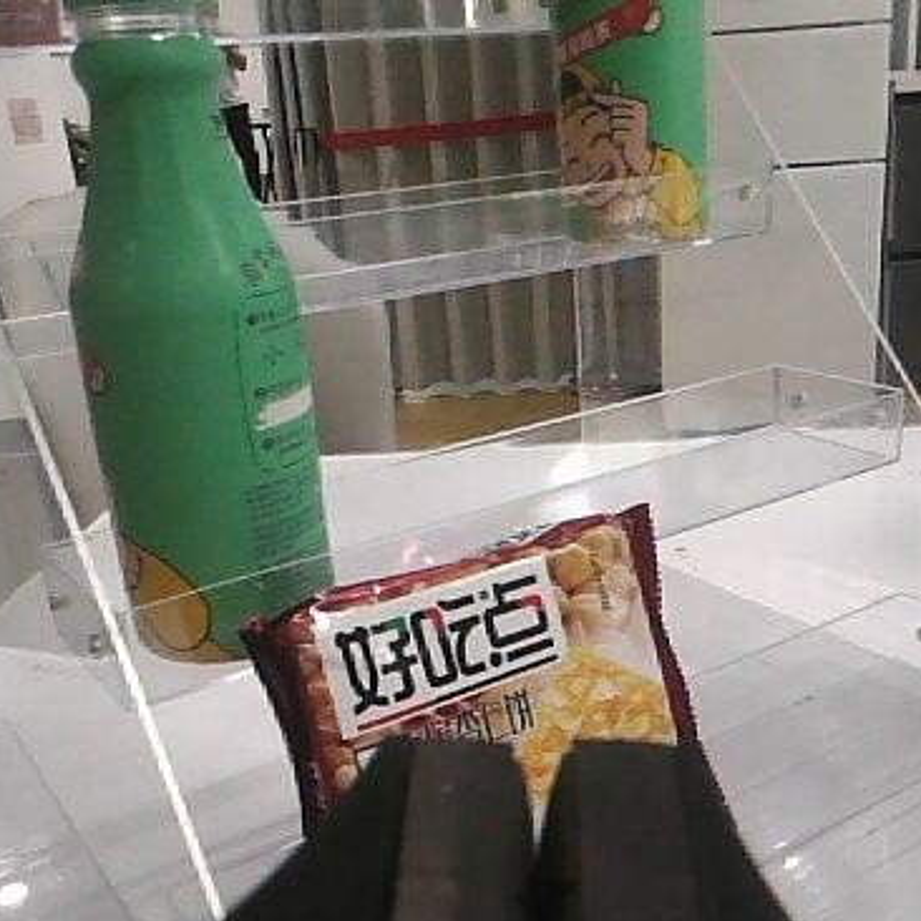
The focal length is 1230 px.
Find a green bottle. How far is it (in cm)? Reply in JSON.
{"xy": [184, 308], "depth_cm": 34.5}
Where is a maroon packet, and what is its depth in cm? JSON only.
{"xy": [527, 642], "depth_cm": 38.2}
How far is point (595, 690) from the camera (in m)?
0.396
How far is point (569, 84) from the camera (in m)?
0.522
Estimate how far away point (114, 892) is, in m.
0.447
